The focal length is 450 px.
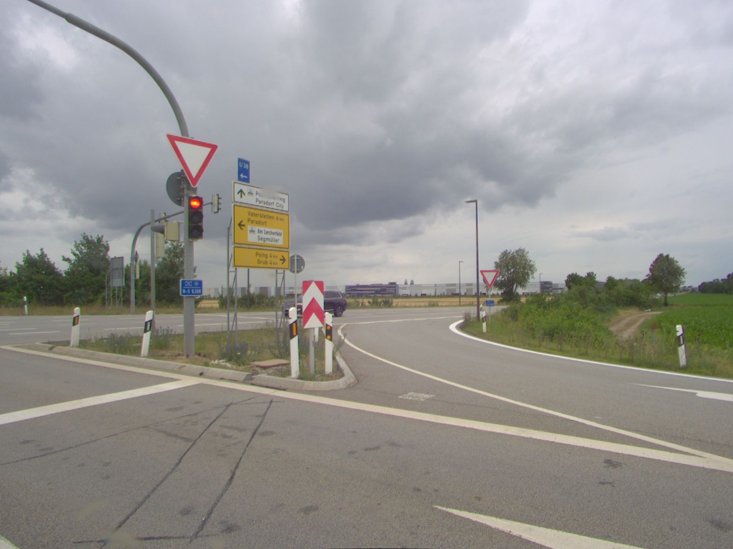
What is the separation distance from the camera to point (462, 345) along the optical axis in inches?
587

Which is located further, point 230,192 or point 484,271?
point 484,271

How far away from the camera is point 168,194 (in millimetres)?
9836

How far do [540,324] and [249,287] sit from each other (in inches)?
1011

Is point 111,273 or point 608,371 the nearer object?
point 608,371

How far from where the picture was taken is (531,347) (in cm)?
1476

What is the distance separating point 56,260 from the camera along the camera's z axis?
134 feet

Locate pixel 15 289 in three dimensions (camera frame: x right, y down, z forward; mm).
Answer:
(-29765, 1201, 39067)

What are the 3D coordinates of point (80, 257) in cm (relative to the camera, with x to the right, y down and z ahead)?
(-2598, -145, 4179)

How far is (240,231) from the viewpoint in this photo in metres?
12.6

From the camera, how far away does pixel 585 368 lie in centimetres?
993

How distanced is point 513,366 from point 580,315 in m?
14.8

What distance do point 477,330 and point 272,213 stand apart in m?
11.5

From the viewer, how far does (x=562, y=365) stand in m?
10.3

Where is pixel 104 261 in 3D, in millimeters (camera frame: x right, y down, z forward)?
(-23916, -1119, 41843)

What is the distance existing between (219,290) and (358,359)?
116 ft

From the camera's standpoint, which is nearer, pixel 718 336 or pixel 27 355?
pixel 27 355

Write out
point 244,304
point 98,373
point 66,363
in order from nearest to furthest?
1. point 98,373
2. point 66,363
3. point 244,304

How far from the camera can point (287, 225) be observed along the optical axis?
13959mm

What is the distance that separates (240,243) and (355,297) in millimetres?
46365

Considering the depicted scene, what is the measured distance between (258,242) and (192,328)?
7.49m

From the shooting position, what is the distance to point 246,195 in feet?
42.0

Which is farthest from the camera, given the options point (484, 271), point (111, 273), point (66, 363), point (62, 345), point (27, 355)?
point (111, 273)
